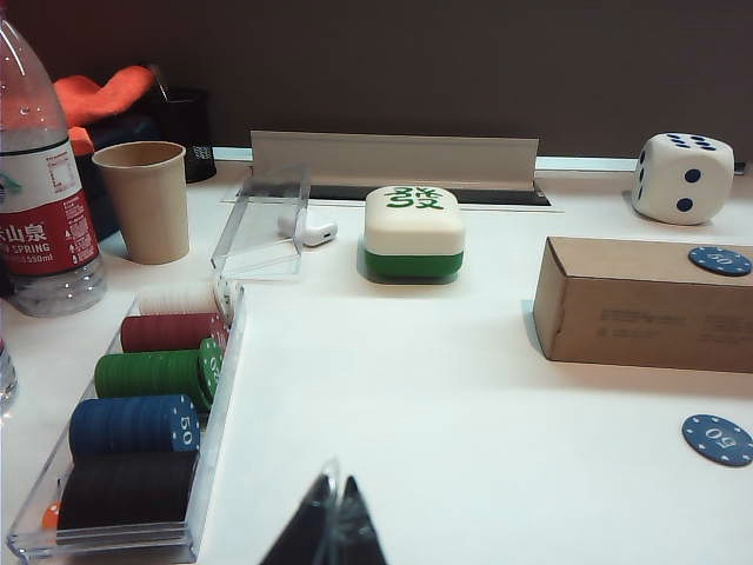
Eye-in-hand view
Is the gripper going to be short of the rectangular box at <618, 303> even after moving 20 inches in the direction it points? Answer in JSON. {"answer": false}
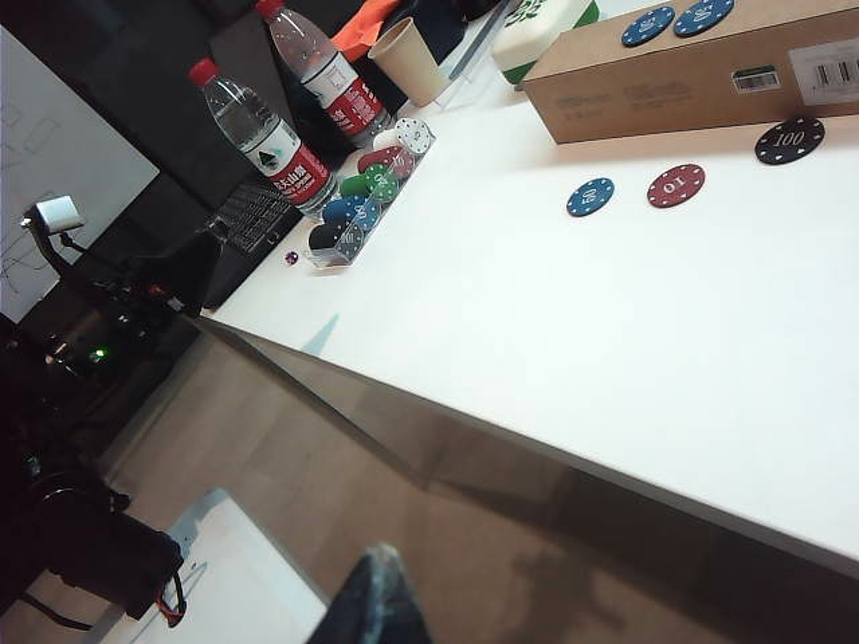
Is the gripper going to be short of the rectangular box at <780, 59> even after moving 20 inches in the direction it points? Answer in JSON. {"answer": false}
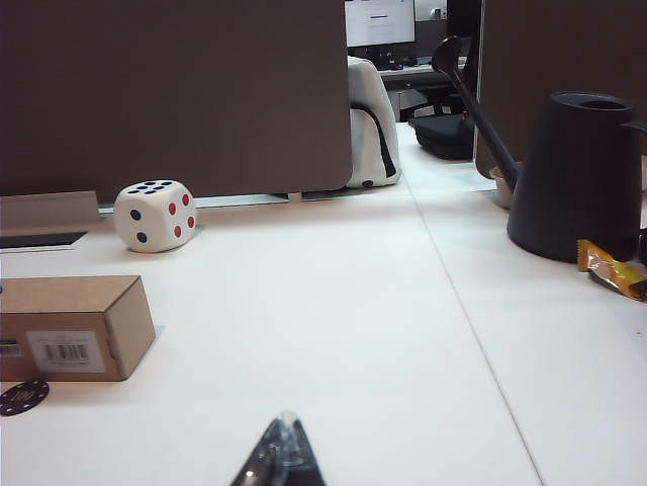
Is the gripper going to be short of the rectangular box at <68, 328> even after moving 14 inches in the direction it points? Answer in JSON. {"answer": false}
